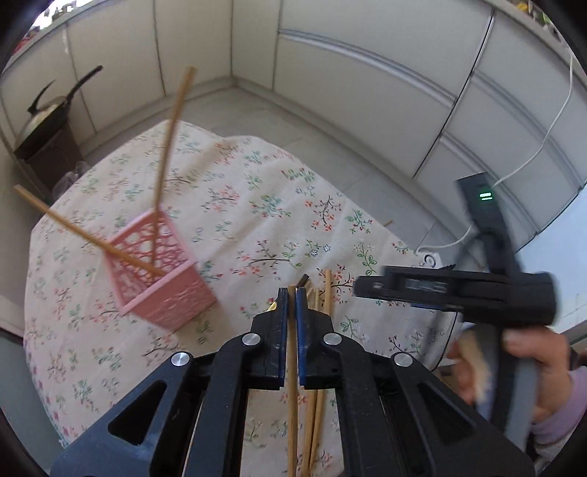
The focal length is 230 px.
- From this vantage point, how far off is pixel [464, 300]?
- 3.9 inches
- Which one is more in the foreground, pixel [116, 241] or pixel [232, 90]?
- pixel [116, 241]
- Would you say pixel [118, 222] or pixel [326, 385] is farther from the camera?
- pixel [118, 222]
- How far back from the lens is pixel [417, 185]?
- 26.9 inches
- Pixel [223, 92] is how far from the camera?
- 41.6 inches
